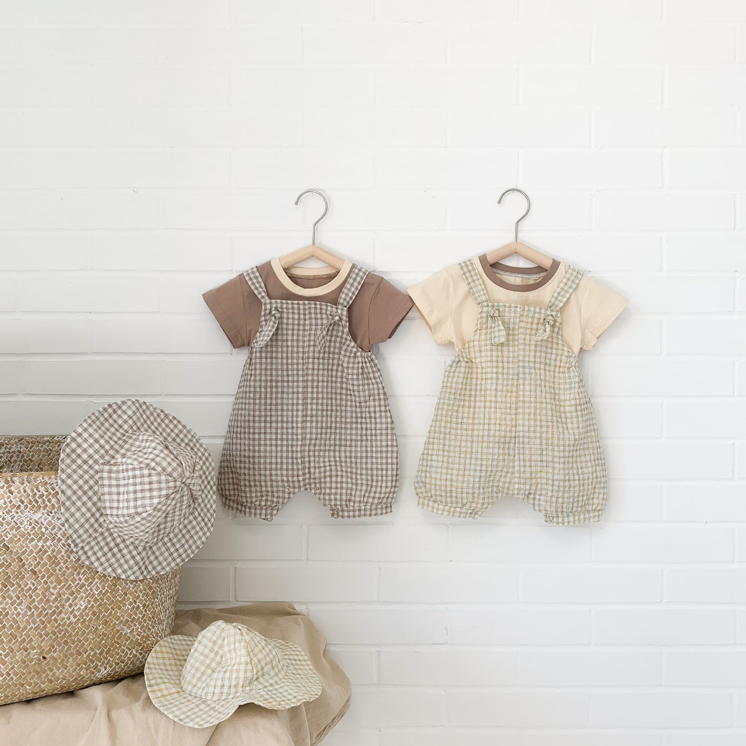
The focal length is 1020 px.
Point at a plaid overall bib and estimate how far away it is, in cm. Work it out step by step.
Location: (513, 419)
Edges: (515, 307), (515, 494)
Apparent span = 494 - 307 = 187 px
Actual span ≈ 32.8 cm
Depth = focal length × actual span / apparent span = 1020 × 32.8 / 187 = 178.9 cm
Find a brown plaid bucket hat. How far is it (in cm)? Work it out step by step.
Location: (136, 490)
Edges: (123, 399), (149, 577)
Apparent span = √((149 - 123)² + (577 - 399)²) = 180 px
Actual span ≈ 26.3 cm
Depth = focal length × actual span / apparent span = 1020 × 26.3 / 180 = 149.0 cm
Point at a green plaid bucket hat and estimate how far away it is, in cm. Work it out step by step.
Location: (227, 673)
Edges: (145, 678), (315, 671)
Apparent span = √((315 - 145)² + (678 - 671)²) = 170 px
Actual span ≈ 24.7 cm
Depth = focal length × actual span / apparent span = 1020 × 24.7 / 170 = 148.2 cm
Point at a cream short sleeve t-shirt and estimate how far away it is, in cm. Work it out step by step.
Location: (515, 290)
Edges: (410, 295), (625, 305)
Apparent span = √((625 - 410)² + (305 - 295)²) = 215 px
Actual span ≈ 37.9 cm
Depth = focal length × actual span / apparent span = 1020 × 37.9 / 215 = 179.8 cm
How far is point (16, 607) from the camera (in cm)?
145.9
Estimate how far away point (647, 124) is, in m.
1.817
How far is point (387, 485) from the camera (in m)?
1.759
